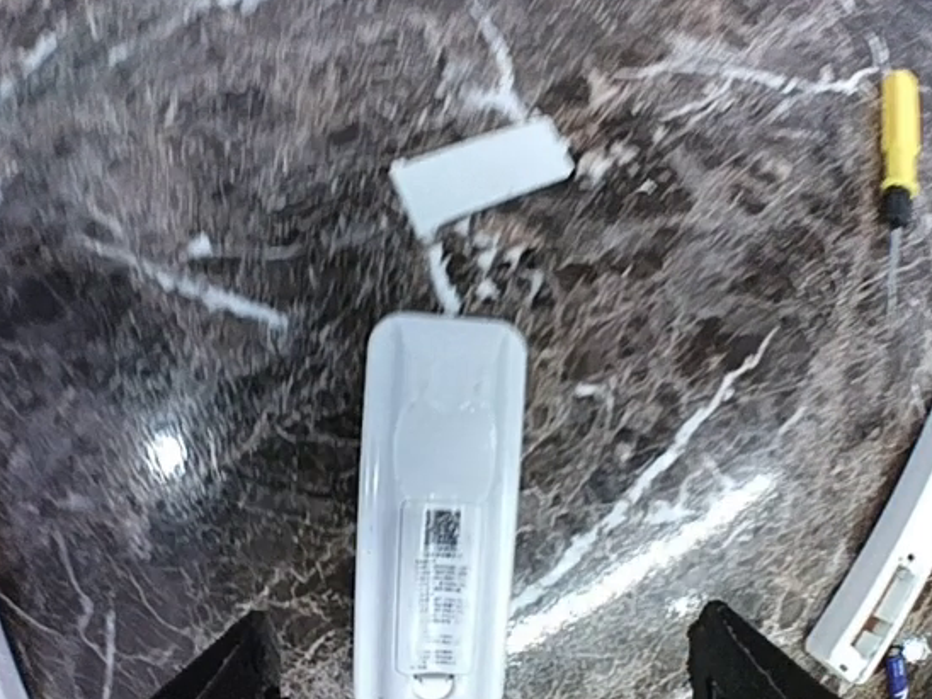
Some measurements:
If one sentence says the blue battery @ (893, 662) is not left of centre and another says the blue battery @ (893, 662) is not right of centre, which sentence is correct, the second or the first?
the first
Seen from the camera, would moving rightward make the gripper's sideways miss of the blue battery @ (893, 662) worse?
no
